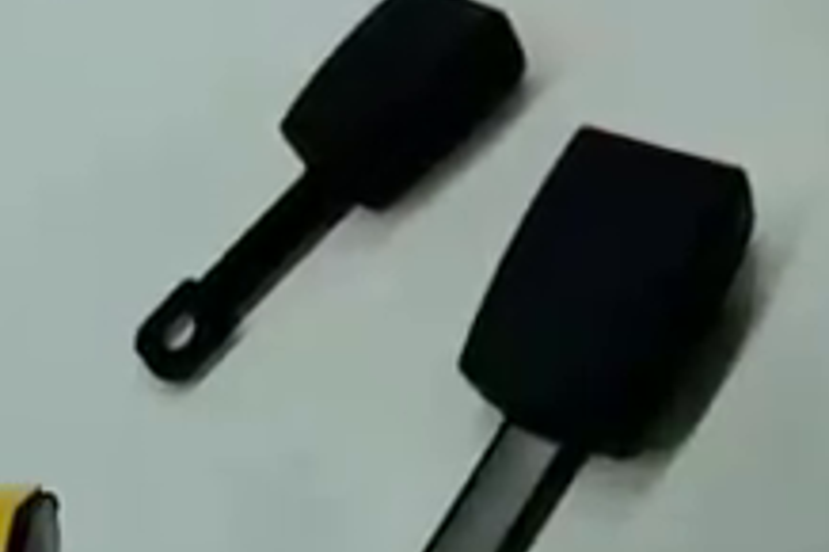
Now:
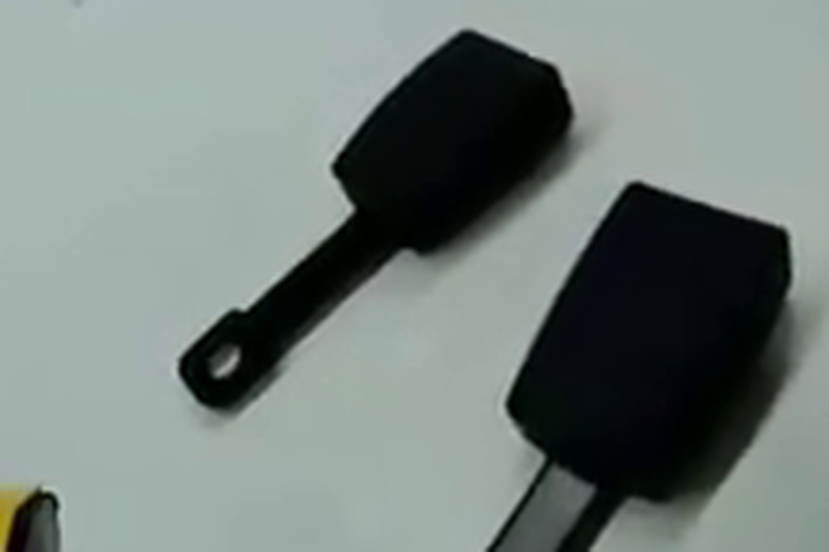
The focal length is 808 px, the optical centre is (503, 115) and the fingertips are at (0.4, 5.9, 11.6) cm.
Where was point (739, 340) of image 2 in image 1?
[700, 286]
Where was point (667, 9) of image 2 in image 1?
out of view
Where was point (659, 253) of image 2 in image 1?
[613, 198]
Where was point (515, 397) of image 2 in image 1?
[468, 356]
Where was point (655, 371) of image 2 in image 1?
[610, 321]
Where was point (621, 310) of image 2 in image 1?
[575, 260]
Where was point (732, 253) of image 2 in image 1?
[689, 195]
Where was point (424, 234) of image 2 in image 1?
[376, 189]
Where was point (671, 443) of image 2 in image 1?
[633, 397]
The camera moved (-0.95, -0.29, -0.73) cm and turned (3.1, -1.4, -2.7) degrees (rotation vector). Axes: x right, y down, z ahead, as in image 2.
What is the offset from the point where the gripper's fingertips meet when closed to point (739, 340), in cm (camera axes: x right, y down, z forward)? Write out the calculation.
Match in image 1: (700, 286)
Lens distortion: too large to triangulate
Depth by eye ≈ 17.5 cm
Right of the camera ≈ 5.4 cm
Down from the camera ≈ 5.2 cm
From the fingertips = (right, down, depth) - fingertips = (5.4, 5.2, 17.5) - (0.4, 5.9, 11.6) = (5.0, -0.7, 5.9) cm
Between the fingers? no
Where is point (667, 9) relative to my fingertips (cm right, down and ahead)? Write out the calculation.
Match in image 1: out of view, so can't triangulate
Depth by eye ≈ 32.1 cm
Right of the camera = (x - centre x) × depth / focal length = (667 - 503) × 32.1 / 808 = 6.5 cm
Down from the camera = (y - centre y) × depth / focal length = (9 - 115) × 32.1 / 808 = -4.2 cm
From the fingertips = (right, down, depth) - fingertips = (6.5, -4.2, 32.1) - (0.4, 5.9, 11.6) = (6.1, -10.1, 20.5) cm
Between the fingers? no
